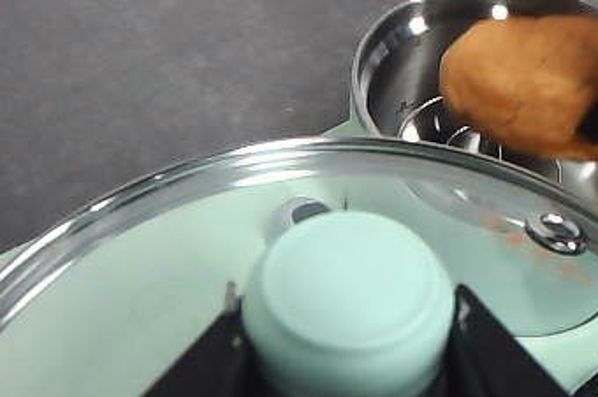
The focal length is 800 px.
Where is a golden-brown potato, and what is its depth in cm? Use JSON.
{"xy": [523, 81], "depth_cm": 33.6}
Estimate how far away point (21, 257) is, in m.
0.162
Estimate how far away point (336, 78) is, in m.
0.571
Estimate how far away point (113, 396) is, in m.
0.319
